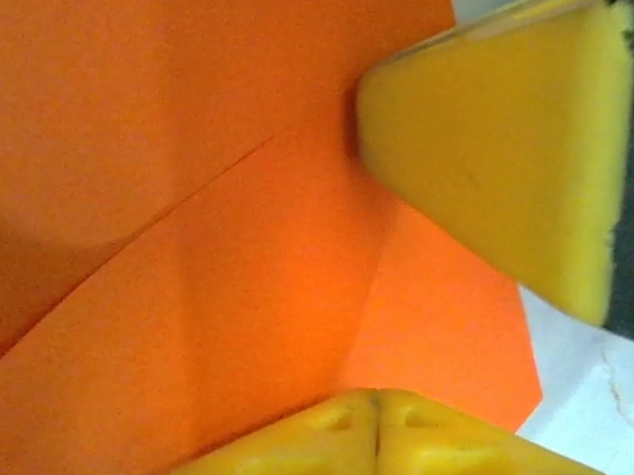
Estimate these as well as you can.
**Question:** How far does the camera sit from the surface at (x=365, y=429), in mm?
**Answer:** 78 mm

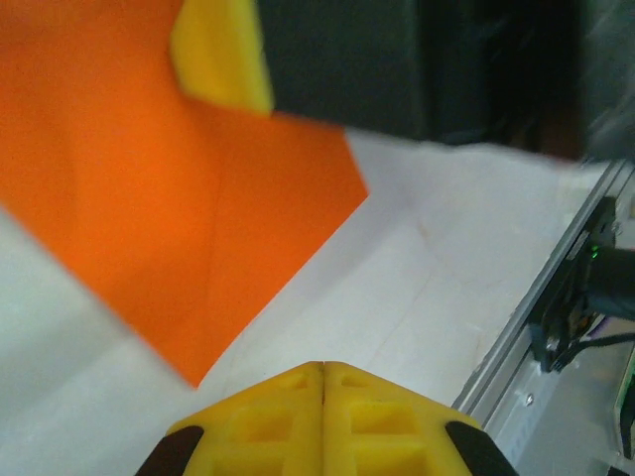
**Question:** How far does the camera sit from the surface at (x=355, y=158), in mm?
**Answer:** 157 mm

